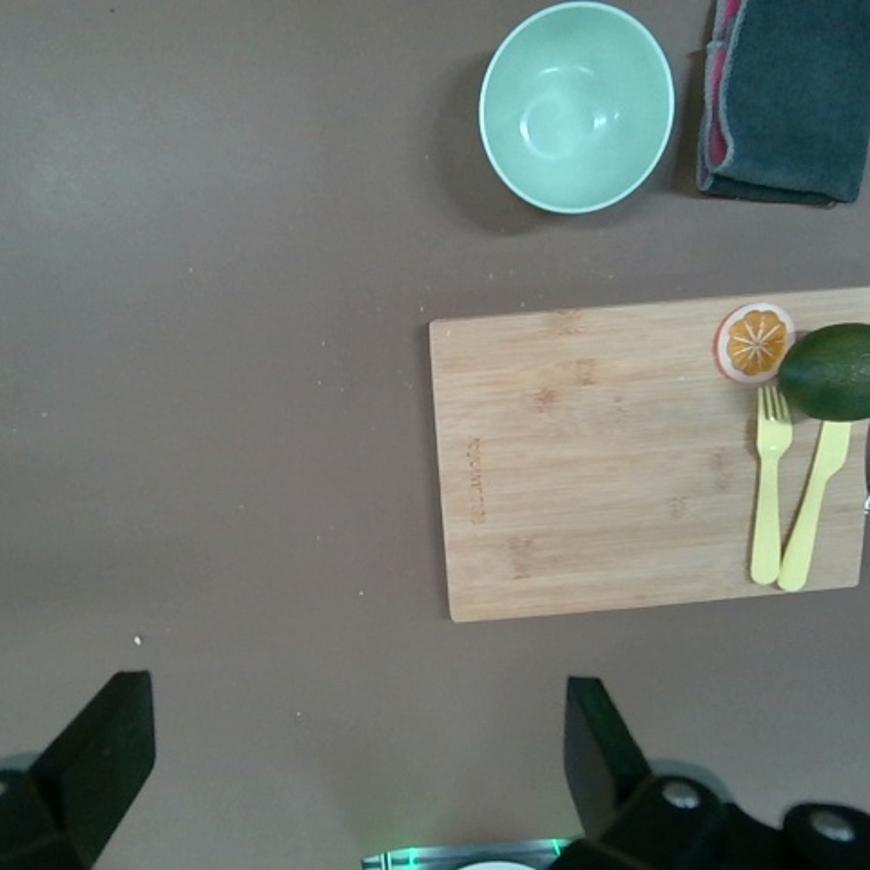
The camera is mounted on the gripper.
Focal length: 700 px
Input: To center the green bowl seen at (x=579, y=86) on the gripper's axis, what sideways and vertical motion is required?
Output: Right 12 cm, up 25 cm
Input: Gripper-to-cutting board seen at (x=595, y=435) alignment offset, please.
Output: Right 15 cm, up 2 cm
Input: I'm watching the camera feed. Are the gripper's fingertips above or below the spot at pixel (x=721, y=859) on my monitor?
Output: Above
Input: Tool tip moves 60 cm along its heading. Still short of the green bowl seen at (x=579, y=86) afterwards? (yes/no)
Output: No
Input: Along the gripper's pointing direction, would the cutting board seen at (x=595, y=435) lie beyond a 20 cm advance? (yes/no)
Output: Yes
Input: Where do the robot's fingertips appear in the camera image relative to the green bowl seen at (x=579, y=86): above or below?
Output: Below
